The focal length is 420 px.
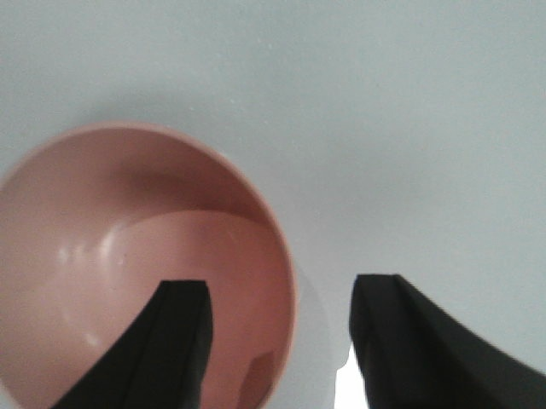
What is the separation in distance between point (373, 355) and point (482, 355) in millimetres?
24

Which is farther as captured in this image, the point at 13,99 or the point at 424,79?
the point at 13,99

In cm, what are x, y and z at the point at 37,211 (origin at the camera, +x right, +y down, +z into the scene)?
(-9.4, 0.7, 17.1)

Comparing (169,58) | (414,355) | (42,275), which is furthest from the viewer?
(169,58)

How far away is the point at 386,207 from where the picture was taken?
207mm

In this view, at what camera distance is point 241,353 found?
0.649 feet

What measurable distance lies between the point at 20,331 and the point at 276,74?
0.538ft

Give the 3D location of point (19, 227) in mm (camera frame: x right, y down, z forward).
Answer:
(-101, 13, 170)

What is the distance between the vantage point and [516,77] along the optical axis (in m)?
0.20

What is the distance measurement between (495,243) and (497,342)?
4.8 centimetres

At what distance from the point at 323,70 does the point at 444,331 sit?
154mm

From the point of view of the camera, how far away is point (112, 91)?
22.1cm

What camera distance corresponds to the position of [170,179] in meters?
0.19

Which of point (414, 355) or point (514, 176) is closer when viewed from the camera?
point (414, 355)

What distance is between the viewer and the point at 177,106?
0.21 m

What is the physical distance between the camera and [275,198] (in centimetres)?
21.0

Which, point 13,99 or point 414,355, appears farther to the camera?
point 13,99

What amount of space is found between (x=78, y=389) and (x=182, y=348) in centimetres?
1.9

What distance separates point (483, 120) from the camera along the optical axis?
202 mm

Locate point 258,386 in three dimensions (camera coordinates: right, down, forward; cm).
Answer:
(-0.5, 8.0, 17.6)

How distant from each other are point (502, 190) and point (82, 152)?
7.40 inches

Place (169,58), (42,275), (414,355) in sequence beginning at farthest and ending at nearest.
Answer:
(169,58)
(42,275)
(414,355)

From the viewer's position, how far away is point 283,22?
0.21m
